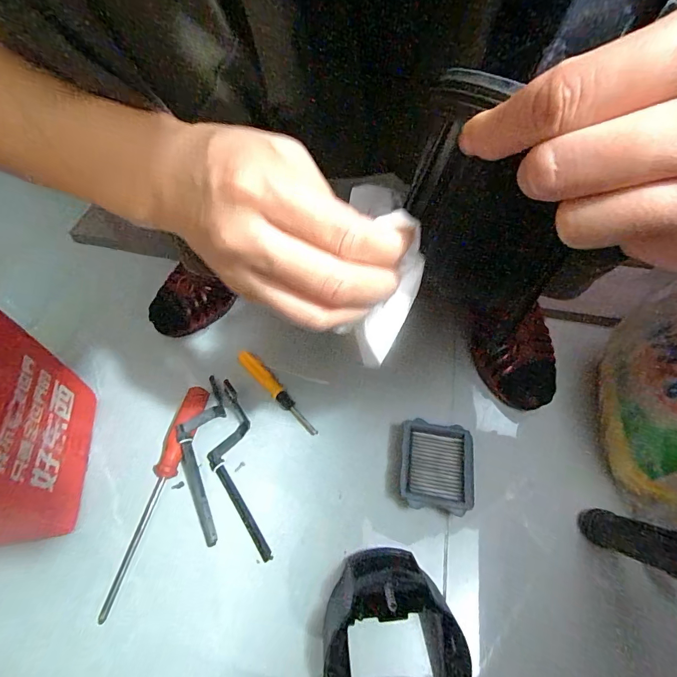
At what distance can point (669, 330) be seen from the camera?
0.342 metres

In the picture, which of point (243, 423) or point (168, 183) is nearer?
point (168, 183)

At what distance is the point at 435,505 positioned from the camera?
0.377 meters

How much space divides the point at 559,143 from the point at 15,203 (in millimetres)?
997

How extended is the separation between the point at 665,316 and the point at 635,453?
0.128m

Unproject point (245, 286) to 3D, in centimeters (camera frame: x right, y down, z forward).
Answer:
(-4.2, -2.4, 17.9)

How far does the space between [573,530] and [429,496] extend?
10.10 inches

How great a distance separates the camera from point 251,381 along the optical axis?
46.5 cm

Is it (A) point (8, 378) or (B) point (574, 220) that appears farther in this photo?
(A) point (8, 378)

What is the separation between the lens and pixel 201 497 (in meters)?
0.386

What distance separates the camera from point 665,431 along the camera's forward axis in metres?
0.331

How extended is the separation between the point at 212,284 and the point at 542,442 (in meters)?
0.519

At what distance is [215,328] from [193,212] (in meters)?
0.356

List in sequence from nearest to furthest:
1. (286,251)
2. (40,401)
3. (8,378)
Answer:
(286,251) → (8,378) → (40,401)

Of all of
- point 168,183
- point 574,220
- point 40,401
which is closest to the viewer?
point 574,220

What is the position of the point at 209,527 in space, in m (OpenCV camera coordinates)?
(-0.125, 0.183, 0.378)

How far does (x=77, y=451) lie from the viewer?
15.59 inches

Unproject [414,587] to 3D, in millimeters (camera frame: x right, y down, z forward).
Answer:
(62, 205, 322)

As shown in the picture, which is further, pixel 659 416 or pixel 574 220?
pixel 659 416

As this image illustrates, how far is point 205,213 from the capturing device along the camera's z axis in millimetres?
163

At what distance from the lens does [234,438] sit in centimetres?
42.9

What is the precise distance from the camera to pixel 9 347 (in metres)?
0.322
